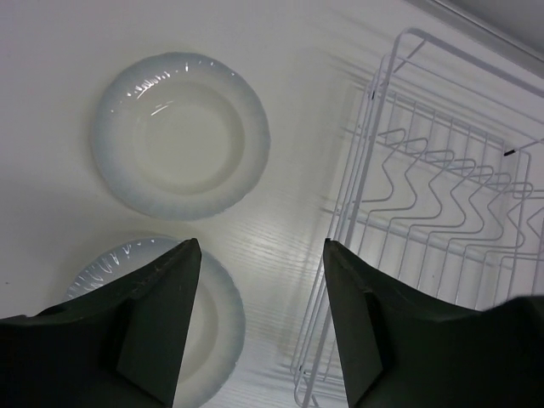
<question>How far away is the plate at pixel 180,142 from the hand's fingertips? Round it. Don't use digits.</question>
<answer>twenty-six centimetres</answer>
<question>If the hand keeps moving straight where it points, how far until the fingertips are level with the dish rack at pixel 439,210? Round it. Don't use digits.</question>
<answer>twenty centimetres</answer>
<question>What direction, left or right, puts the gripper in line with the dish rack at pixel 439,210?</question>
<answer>right</answer>
